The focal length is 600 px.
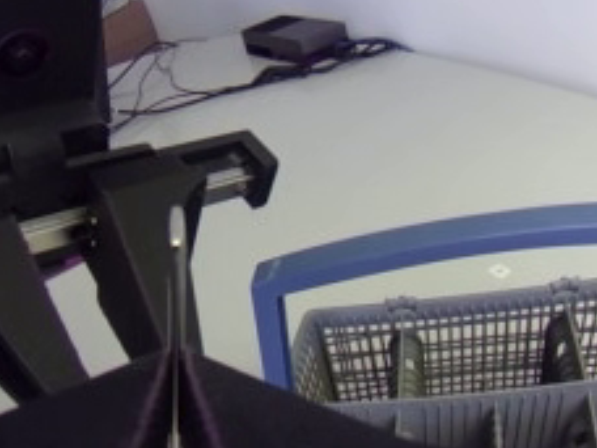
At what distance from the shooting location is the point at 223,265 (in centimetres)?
63.7

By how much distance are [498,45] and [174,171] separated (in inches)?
33.41

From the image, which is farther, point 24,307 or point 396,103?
point 396,103

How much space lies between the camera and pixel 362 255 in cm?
23.3

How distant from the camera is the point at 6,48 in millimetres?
138

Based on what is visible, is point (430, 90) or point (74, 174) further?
point (430, 90)

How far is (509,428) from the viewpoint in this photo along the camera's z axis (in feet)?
0.935

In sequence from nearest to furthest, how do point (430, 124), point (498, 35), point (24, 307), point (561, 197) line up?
point (24, 307), point (561, 197), point (430, 124), point (498, 35)

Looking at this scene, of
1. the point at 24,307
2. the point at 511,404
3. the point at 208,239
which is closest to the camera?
the point at 24,307

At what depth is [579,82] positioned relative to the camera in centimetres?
78.7

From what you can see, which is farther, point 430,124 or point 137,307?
point 430,124

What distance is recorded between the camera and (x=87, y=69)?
0.522 feet

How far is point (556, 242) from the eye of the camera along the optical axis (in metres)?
0.214

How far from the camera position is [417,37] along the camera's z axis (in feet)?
3.442

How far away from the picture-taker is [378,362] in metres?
0.373

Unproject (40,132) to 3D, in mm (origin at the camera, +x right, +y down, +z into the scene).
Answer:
(-72, -26, 154)

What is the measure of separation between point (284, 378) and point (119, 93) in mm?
1189

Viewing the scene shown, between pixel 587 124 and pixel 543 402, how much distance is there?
1.771ft

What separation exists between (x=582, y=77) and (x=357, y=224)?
0.429 metres

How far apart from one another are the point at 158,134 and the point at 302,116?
27.0 centimetres

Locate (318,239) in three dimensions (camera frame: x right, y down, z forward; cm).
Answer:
(2.1, 1.7, 63.7)

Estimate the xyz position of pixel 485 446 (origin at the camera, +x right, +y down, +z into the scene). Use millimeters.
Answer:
(104, 118, 295)

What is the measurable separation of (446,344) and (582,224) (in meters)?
0.162
